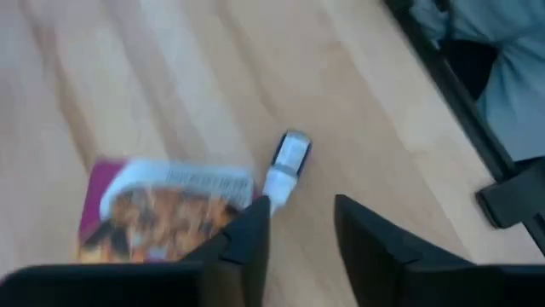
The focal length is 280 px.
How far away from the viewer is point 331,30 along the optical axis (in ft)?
0.638

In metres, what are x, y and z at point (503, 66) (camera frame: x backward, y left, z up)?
(-0.197, -0.165, 0.065)

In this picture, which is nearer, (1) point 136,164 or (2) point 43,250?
(1) point 136,164

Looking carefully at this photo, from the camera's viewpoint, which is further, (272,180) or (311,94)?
(311,94)

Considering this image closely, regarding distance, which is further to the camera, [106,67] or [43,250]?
[106,67]

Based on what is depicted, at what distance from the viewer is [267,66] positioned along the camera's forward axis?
184 millimetres

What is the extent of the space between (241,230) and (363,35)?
17.7cm

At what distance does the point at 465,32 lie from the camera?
7.67 inches

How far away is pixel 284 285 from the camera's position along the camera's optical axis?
15.7 centimetres

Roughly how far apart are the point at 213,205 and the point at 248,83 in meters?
0.091

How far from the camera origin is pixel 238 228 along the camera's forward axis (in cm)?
7.6

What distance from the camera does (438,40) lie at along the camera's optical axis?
196 millimetres

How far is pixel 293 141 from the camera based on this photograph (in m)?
0.158

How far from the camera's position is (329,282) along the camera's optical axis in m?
0.159

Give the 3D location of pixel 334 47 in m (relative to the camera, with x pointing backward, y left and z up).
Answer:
(-0.192, -0.041, 0.076)

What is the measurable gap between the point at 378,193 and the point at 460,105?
89 mm

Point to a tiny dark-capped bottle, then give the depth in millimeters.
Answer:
(286,162), 157 millimeters

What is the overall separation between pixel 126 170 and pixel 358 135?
135 millimetres
